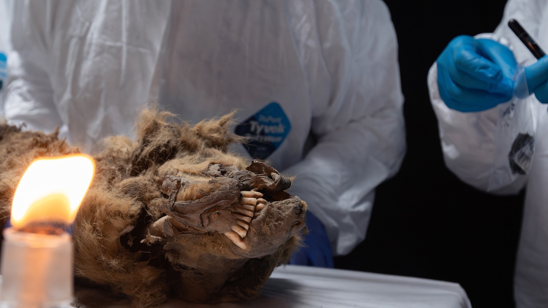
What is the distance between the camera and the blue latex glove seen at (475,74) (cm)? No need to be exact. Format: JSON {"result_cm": 83}
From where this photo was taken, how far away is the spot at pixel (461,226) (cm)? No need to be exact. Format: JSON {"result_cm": 127}
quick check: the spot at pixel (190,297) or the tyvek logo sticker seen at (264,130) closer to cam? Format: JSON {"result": "spot at pixel (190,297)"}
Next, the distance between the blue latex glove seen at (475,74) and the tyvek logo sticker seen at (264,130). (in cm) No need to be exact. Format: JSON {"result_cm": 29}
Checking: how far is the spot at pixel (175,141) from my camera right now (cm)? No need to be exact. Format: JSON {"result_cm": 66}
